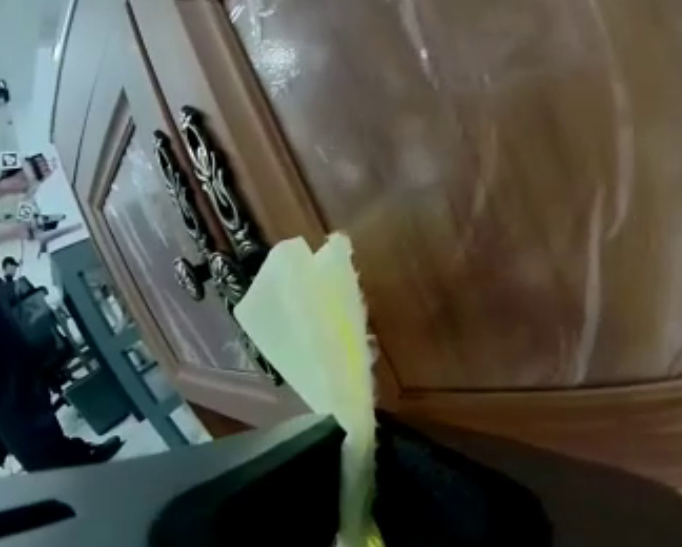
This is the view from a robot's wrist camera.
distance from camera to the spot at pixel (x=89, y=295): 33 in
distance from camera to the ornate handles at (x=215, y=188): 5 in
distance from camera to the door at (x=575, y=68): 2 in
